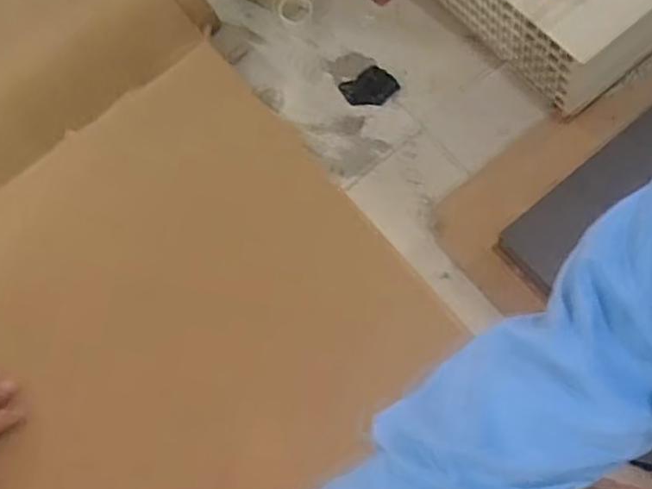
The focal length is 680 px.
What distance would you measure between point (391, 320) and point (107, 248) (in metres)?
0.28

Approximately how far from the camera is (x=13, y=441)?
701 millimetres

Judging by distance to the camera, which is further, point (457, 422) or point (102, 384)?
point (102, 384)

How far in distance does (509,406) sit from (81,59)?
1517mm

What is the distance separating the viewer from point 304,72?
68.45 inches

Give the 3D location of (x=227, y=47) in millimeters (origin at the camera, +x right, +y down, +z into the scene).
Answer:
(-227, -483, 1761)

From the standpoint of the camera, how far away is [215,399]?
2.409ft

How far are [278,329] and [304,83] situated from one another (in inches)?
43.73

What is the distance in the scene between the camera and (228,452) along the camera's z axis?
0.73m

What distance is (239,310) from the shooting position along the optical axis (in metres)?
0.73

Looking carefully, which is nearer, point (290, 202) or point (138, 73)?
point (290, 202)

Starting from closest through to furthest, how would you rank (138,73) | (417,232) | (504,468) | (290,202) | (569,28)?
(504,468), (290,202), (569,28), (417,232), (138,73)

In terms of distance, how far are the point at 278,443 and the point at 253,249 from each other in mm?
206

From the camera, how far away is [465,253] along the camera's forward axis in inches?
59.29

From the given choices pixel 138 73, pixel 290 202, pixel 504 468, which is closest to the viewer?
pixel 504 468

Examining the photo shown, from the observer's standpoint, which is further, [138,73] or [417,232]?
[138,73]

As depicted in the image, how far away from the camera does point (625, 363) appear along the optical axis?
376mm

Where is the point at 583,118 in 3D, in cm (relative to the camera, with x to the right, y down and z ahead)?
(62.0, -30.5, 154.8)

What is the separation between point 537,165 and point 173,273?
42.45 inches

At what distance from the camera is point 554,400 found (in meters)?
0.39

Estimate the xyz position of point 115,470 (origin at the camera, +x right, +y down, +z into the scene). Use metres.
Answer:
(-0.197, 0.221, 0.713)

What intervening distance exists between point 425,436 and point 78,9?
1.55 m

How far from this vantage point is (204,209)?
2.287ft
